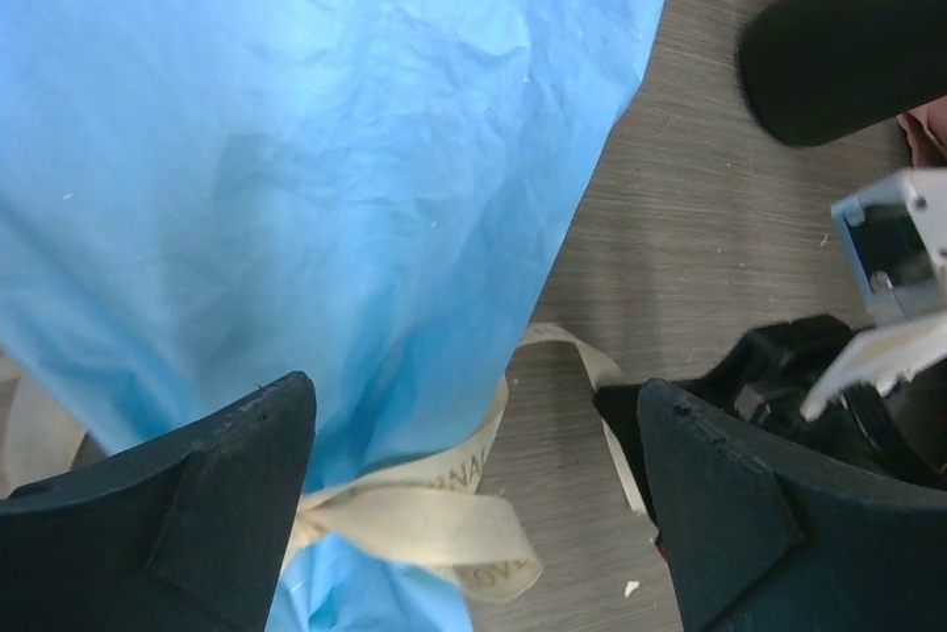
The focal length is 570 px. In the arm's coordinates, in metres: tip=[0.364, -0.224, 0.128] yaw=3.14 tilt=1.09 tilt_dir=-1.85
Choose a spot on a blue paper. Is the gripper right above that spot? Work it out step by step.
Blue paper: pixel (257, 187)
Where the gripper would land: (408, 391)
Gap right in the image ~ -0.053 m
Gap up in the image ~ 0.058 m
Image right, in the arm's axes = (cos(yaw), sin(yaw)) = (cos(3.14), sin(3.14)) = (-1.000, 0.002)
Image up, in the arm's axes = (-sin(yaw), cos(yaw)) = (-0.002, -1.000)
Move = gap right * image right + gap up * image up = -0.053 * (-1.000, 0.002) + 0.058 * (-0.002, -1.000) = (0.053, -0.058) m
Target = tip + move = (0.364, -0.224) + (0.053, -0.058) = (0.417, -0.282) m
Length of the move = sqrt(0.053**2 + (-0.058)**2) = 0.079 m
Lined up (within 0.02 m)? 0.079 >= 0.02, so no
